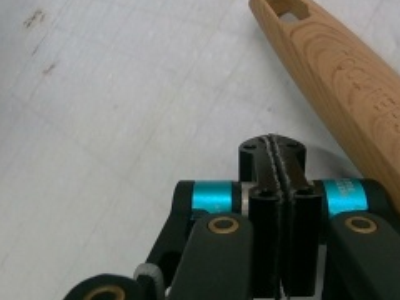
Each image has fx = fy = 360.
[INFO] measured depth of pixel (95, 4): 20.9 centimetres
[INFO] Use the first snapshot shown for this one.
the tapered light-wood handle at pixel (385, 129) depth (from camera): 7.8 centimetres
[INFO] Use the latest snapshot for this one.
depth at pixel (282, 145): 9.4 centimetres
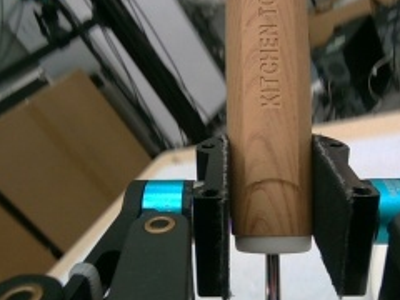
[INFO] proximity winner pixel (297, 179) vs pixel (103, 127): pixel (297, 179)
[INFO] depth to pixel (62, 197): 200.6 centimetres
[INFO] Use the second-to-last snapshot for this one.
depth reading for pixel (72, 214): 15.7 centimetres
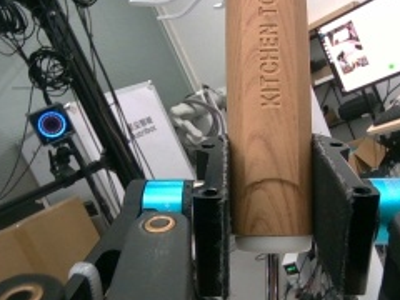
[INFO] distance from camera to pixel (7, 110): 277.2 centimetres
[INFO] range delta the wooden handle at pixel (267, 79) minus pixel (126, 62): -318.6 centimetres
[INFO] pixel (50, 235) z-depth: 206.7 centimetres
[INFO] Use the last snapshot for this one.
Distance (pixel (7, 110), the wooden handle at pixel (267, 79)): 303.9 centimetres
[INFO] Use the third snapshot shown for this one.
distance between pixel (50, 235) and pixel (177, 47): 226.2 centimetres
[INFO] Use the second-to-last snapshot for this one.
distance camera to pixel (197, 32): 265.4 centimetres
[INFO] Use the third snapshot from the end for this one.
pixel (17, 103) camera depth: 21.6 centimetres
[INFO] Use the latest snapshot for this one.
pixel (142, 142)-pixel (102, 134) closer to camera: pixel (102, 134)
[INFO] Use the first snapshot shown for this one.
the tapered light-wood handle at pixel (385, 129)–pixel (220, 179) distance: 5.8 centimetres
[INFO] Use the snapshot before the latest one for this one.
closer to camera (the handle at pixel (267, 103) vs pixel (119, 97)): the handle at pixel (267, 103)
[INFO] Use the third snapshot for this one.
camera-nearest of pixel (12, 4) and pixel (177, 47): pixel (12, 4)
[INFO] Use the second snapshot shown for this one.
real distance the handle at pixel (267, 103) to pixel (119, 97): 223.4 centimetres
